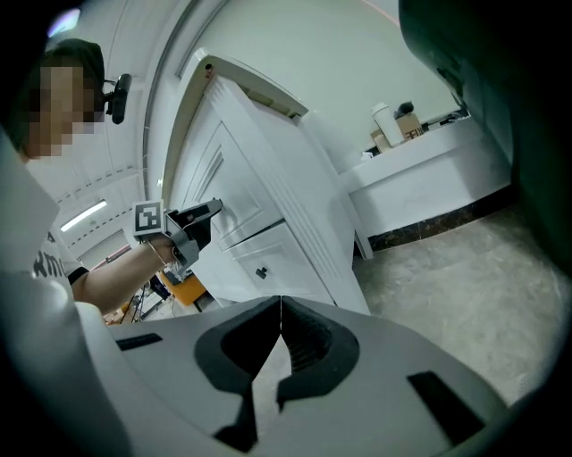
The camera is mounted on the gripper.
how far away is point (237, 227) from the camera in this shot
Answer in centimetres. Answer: It's 32.1 cm away.
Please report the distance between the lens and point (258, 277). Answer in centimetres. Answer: Estimated at 38.6 cm.
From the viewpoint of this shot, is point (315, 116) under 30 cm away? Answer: No.
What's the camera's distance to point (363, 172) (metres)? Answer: The depth is 0.491 m.
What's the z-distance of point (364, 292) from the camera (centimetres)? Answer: 44.2 cm, roughly.
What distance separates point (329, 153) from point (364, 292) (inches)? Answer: My estimate is 25.7 in.
